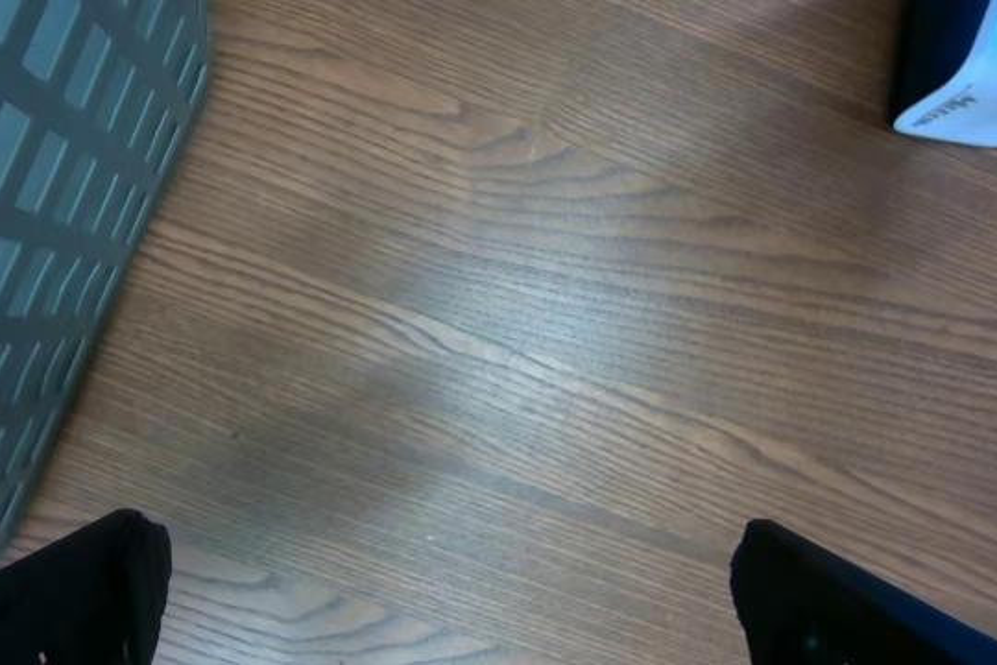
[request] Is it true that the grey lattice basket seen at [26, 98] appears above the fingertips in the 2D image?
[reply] Yes.
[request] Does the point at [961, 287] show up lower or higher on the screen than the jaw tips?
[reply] Higher.
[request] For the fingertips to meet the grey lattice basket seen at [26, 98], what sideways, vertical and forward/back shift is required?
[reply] 117 mm left / 58 mm up / 108 mm forward.
